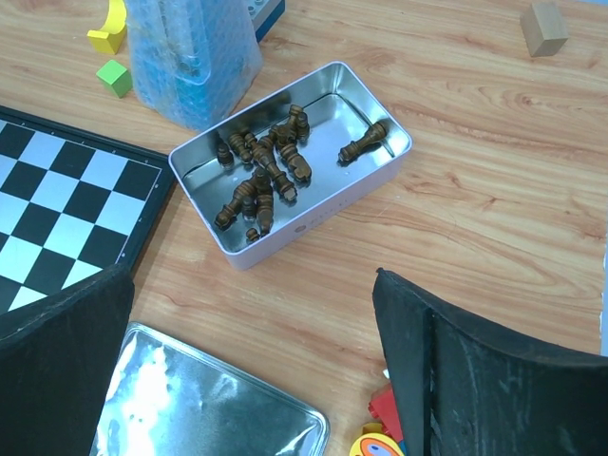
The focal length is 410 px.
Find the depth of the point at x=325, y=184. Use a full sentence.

The z-distance from the camera to the point at x=325, y=184 is 400 millimeters.

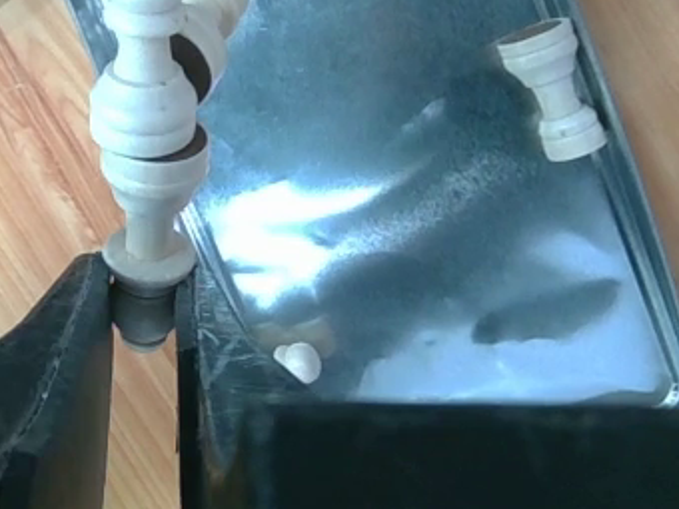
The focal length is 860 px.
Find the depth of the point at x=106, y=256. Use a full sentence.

The z-distance from the camera to the point at x=106, y=256 is 134 millimeters.

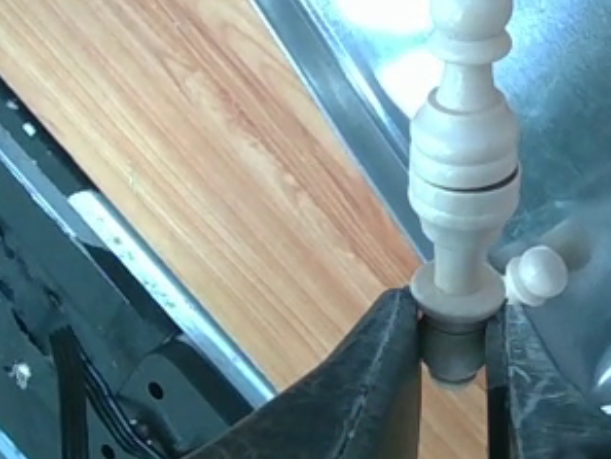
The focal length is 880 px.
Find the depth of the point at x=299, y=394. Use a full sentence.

The z-distance from the camera to the point at x=299, y=394 is 105 millimeters.

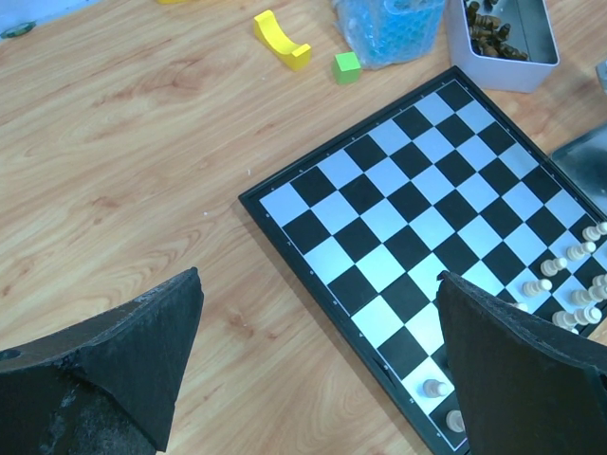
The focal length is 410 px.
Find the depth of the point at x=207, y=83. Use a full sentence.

The z-distance from the camera to the point at x=207, y=83 is 478 millimeters.

